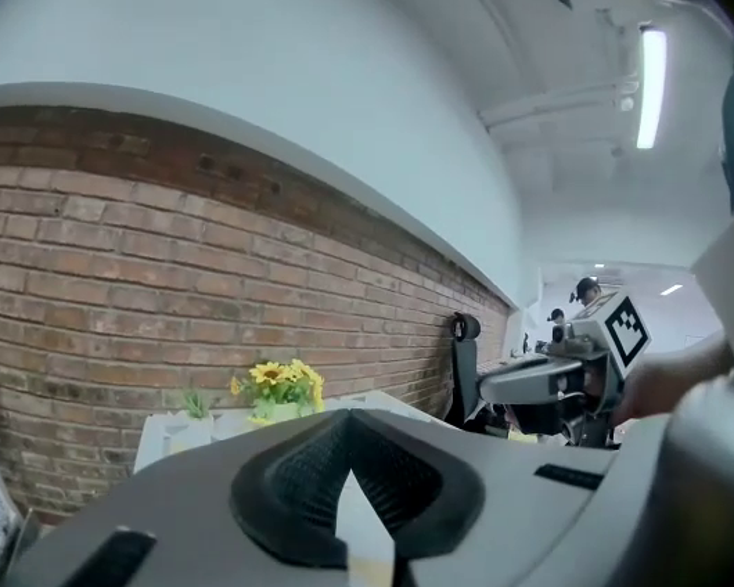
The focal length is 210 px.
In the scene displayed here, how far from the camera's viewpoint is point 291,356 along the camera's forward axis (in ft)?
1.846

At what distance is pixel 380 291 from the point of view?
2.659 feet

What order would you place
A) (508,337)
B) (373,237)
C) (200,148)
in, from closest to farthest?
(200,148) < (373,237) < (508,337)

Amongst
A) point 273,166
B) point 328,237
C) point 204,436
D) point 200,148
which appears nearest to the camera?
point 204,436

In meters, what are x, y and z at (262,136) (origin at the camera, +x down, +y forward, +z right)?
(-0.359, 0.376, -0.225)

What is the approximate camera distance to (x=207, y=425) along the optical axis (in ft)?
1.021

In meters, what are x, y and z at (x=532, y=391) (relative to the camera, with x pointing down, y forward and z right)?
(0.084, 0.150, 0.149)

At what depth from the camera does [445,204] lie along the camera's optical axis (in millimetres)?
889

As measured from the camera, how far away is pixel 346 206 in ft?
2.246

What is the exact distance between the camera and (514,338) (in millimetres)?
2479

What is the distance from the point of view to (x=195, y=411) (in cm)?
30.1

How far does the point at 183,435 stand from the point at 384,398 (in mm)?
663

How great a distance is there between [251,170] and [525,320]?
130.08 inches

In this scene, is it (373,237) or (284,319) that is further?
(373,237)

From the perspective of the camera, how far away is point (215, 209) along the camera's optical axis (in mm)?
412

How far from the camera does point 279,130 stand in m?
0.375

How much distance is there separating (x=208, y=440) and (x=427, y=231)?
94.5 centimetres

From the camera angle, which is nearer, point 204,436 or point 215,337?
point 204,436

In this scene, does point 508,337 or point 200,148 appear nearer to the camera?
point 200,148

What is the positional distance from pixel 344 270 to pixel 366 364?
1.210 feet

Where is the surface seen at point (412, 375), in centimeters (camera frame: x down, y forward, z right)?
(41.3, 99.8, 23.2)

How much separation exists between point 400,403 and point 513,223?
2.377m

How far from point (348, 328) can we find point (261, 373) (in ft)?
1.124
